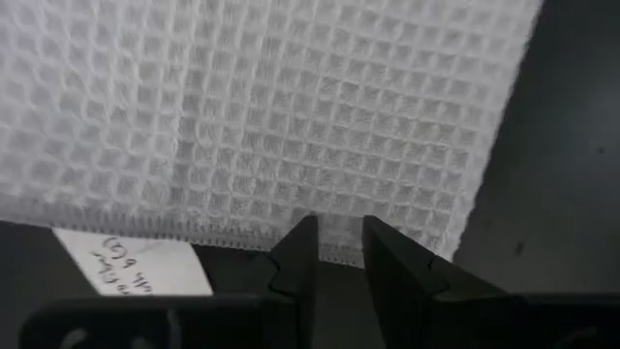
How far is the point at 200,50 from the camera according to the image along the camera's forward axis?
9.7cm

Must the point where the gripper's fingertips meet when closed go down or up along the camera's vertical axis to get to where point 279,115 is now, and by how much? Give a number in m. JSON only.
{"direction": "up", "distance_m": 0.040}

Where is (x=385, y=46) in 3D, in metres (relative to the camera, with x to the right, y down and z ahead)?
(0.025, -0.045, 0.106)

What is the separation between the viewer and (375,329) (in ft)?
0.423

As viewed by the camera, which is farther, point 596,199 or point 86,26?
point 596,199

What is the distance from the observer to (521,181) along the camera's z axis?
123 mm

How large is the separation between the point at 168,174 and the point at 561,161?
0.148 m

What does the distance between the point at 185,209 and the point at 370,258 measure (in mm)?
64

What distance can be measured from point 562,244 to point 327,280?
10.0cm

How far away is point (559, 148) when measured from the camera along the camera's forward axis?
0.399 feet

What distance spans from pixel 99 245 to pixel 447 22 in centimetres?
14.2

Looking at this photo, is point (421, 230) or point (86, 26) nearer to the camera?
point (86, 26)

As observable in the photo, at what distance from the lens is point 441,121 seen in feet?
0.366

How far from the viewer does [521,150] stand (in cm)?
12.0

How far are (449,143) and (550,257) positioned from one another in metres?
0.071

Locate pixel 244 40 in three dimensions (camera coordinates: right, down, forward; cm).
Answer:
(-2.2, -4.3, 9.9)

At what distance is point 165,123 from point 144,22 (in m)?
0.031

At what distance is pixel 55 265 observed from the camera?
4.24 inches

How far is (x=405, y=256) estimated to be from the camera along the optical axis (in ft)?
0.242

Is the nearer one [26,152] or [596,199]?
[26,152]

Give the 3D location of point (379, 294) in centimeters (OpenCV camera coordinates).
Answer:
(1.8, 3.2, 8.7)

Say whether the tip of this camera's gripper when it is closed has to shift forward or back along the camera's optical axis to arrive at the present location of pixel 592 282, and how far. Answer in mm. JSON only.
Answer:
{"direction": "forward", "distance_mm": 26}

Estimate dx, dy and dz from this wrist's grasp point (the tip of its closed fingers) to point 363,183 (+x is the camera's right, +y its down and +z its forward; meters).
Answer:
(0.008, -0.017, 0.003)

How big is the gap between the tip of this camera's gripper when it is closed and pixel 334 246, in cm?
1.0

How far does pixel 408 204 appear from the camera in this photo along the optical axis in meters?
0.116
